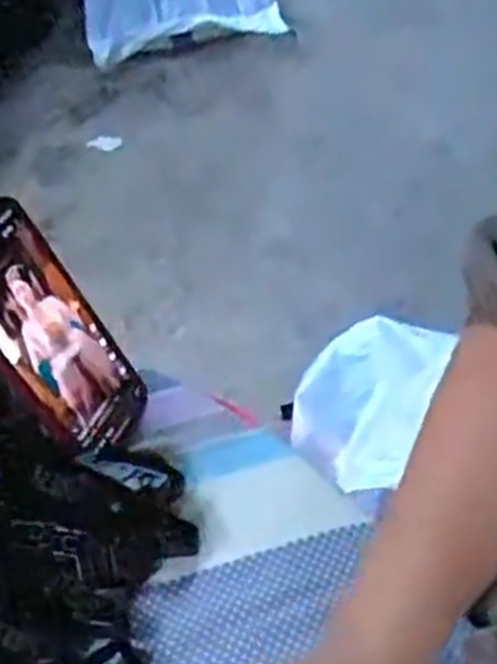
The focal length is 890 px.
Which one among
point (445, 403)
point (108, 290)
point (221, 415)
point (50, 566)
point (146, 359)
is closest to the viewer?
point (445, 403)

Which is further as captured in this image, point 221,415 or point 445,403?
point 221,415

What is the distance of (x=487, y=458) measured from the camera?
1.210 ft

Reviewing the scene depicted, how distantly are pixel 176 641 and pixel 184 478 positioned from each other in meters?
0.109

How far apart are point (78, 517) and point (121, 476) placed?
0.035 m

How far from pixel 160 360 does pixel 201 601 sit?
1.316m

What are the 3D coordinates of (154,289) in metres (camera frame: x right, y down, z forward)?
(-0.209, -0.087, 1.998)

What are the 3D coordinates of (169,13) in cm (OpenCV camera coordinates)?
(-19.7, -74.7, 232.5)

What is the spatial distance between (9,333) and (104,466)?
93 mm

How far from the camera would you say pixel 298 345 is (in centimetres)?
198.1

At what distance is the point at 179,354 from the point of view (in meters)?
1.830

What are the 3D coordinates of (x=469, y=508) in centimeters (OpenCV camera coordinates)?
(8.8, 7.1, 35.6)

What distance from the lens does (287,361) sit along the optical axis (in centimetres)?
192.1

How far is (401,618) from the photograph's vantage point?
319mm

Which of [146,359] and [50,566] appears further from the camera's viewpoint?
[146,359]

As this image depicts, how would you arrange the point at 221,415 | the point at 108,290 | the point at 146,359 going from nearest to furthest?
the point at 221,415 < the point at 146,359 < the point at 108,290

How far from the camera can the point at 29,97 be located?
7.103 ft

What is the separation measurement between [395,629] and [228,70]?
225.7 centimetres

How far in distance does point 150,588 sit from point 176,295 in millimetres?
1510

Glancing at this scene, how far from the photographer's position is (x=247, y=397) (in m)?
1.861

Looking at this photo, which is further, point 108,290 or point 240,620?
point 108,290

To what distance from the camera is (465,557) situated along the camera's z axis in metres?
0.343

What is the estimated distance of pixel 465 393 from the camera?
1.267 ft
